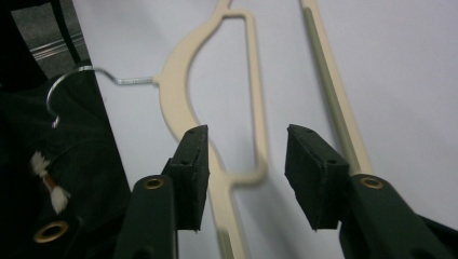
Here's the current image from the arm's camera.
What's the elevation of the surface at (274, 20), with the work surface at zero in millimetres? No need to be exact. ~0 millimetres
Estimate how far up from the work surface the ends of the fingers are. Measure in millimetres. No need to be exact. ~28 millimetres
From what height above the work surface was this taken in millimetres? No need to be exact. ~129 millimetres
